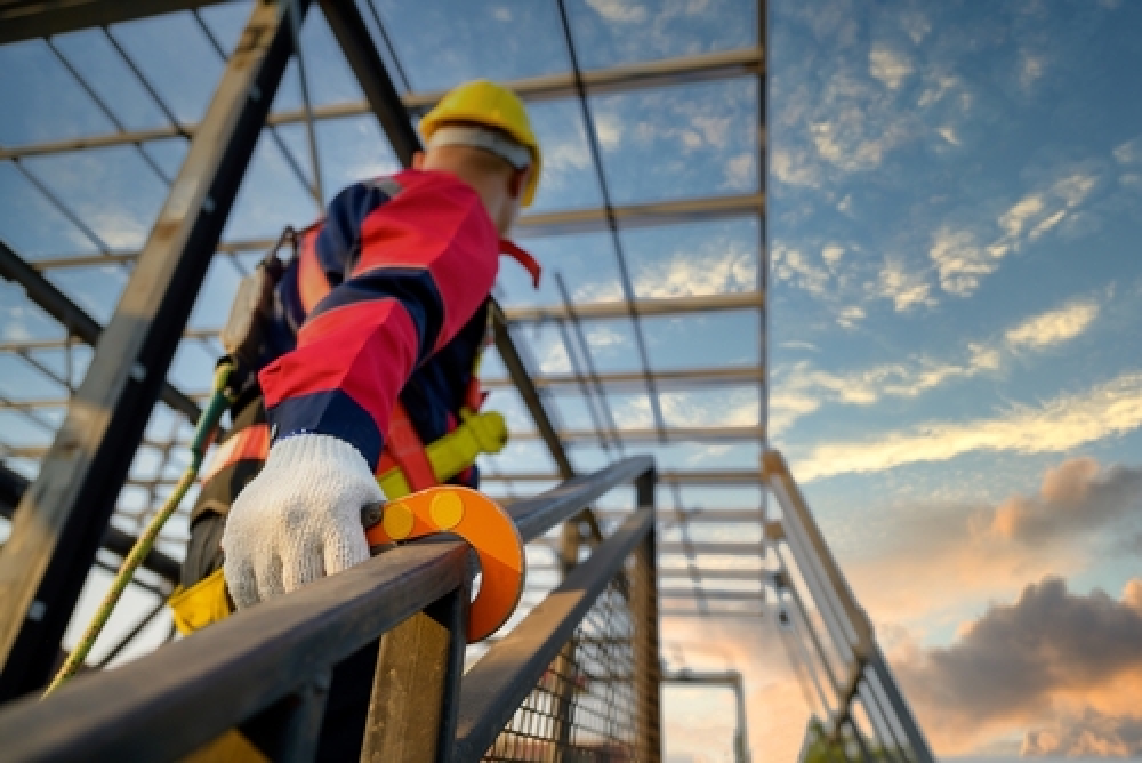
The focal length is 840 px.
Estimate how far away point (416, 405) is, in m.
1.266
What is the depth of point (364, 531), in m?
0.796
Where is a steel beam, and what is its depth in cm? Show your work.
Position in the image: (528, 227)
Endpoints: (42, 261), (761, 206)
Size in pixels = √((761 − 42)² + (261 − 206)²) = 721 px
Real size ≈ 340.0 cm
Depth = focal length × real size ÷ size in pixels = 840 × 340.0 ÷ 721 = 396.1 cm
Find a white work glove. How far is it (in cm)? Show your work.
Position in the image: (298, 519)
Endpoints: (234, 601), (355, 448)
Size in pixels = √((355 − 234)² + (601 − 448)²) = 195 px
Real size ≈ 18.5 cm
Depth = focal length × real size ÷ size in pixels = 840 × 18.5 ÷ 195 = 79.7 cm
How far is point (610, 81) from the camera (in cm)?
344.3
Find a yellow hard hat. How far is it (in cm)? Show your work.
Position in the image: (487, 115)
Endpoints: (448, 94), (542, 158)
Size in pixels = √((542 − 448)² + (158 − 94)²) = 114 px
Real size ≈ 23.5 cm
Depth = focal length × real size ÷ size in pixels = 840 × 23.5 ÷ 114 = 173.2 cm
